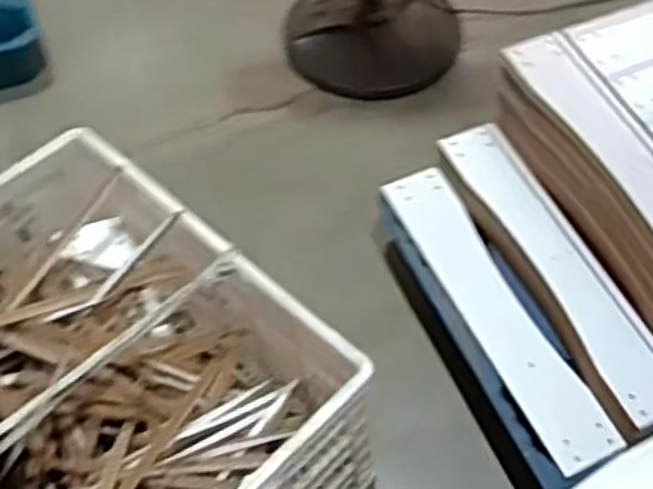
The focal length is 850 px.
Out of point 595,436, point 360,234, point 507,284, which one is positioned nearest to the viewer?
point 595,436

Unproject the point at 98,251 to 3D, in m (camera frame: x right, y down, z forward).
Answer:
(-0.376, 0.016, 1.522)

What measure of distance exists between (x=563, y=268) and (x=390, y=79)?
0.739 metres

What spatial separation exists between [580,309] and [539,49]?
0.464 metres

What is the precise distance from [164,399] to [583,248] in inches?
29.17

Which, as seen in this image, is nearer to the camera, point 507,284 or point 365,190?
point 507,284

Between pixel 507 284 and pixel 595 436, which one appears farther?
pixel 507 284

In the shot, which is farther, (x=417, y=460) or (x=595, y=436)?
(x=417, y=460)

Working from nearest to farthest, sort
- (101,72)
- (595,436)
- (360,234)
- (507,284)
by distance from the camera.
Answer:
1. (595,436)
2. (507,284)
3. (360,234)
4. (101,72)

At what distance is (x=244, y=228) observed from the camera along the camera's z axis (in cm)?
173.1

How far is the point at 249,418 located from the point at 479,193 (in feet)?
1.862

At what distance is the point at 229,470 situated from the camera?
1.302 m

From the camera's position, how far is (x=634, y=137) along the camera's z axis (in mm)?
1336

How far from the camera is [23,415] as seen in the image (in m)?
1.253

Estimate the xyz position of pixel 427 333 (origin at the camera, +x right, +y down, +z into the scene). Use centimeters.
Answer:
(20.0, 17.4, 162.5)

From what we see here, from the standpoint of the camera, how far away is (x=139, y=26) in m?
2.081

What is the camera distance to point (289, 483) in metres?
1.198

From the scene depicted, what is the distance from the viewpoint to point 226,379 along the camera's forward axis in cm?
142.5

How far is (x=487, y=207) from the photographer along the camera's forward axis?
1.514 m

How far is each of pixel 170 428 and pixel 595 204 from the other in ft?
2.536

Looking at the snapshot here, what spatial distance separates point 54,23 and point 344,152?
0.729 m

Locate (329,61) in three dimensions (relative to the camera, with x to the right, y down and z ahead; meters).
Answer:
(0.017, -0.424, 2.020)

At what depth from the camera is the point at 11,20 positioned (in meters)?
1.928
